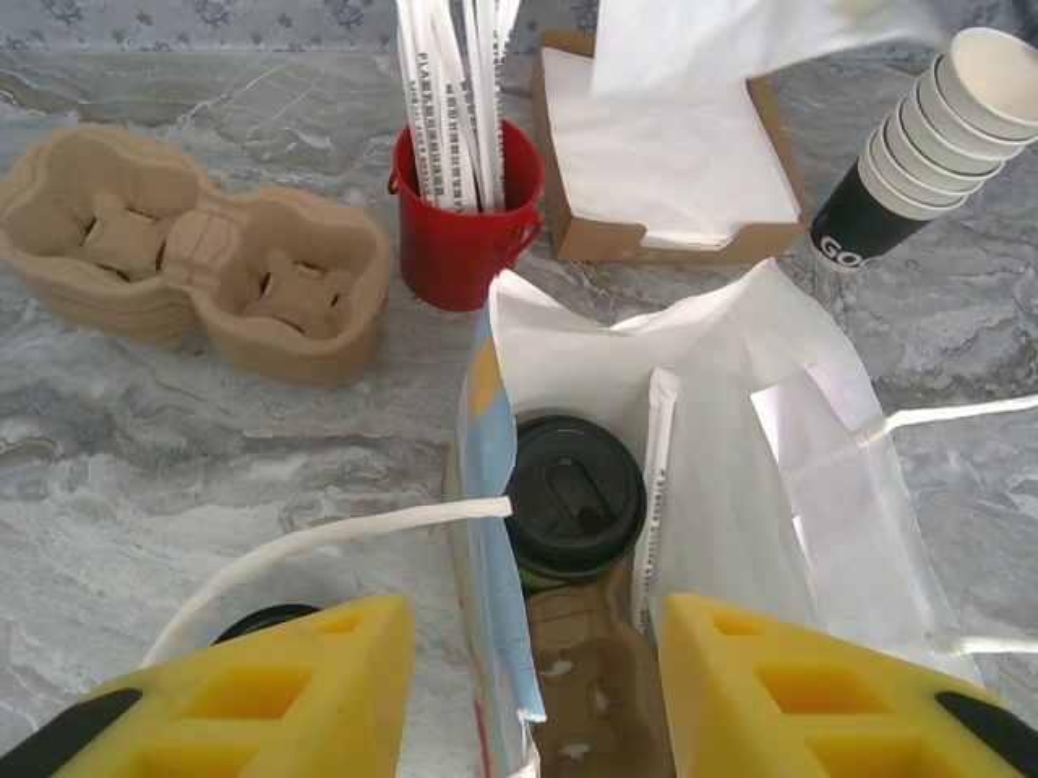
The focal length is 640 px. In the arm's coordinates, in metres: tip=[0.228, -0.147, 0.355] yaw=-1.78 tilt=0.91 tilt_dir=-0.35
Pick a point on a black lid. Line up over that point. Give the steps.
Black lid: at (574, 490)
Going straight down, the gripper lands at: (439, 679)
Gap right in the picture ~ 0.059 m
Gap up in the picture ~ 0.087 m
Picture right, in the arm's axes = (cos(yaw), sin(yaw)) = (cos(-1.78), sin(-1.78)) = (-0.208, -0.978)
Picture up, in the arm's axes = (-sin(yaw), cos(yaw)) = (0.978, -0.208)
Move = gap right * picture right + gap up * picture up = 0.059 * (-0.208, -0.978) + 0.087 * (0.978, -0.208) = (0.073, -0.076) m
Goal = tip + move = (0.228, -0.147) + (0.073, -0.076) = (0.301, -0.223) m
Distance to move = sqrt(0.073**2 + (-0.076)**2) = 0.105 m
Lined up to begin with (within 0.02 m)? 0.105 >= 0.02, so no
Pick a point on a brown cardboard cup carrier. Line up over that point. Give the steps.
Brown cardboard cup carrier: at (120, 234)
Going straight down, the gripper lands at: (439, 679)
Gap right in the picture ~ -0.218 m
Gap up in the picture ~ 0.250 m
Picture right, in the arm's axes = (cos(yaw), sin(yaw)) = (cos(-1.78), sin(-1.78)) = (-0.208, -0.978)
Picture up, in the arm's axes = (-sin(yaw), cos(yaw)) = (0.978, -0.208)
Move = gap right * picture right + gap up * picture up = -0.218 * (-0.208, -0.978) + 0.250 * (0.978, -0.208) = (0.290, 0.161) m
Goal = tip + move = (0.228, -0.147) + (0.290, 0.161) = (0.518, 0.014) m
Distance to move = sqrt(0.290**2 + 0.161**2) = 0.332 m
Lined up to begin with (within 0.02 m)? 0.332 >= 0.02, so no
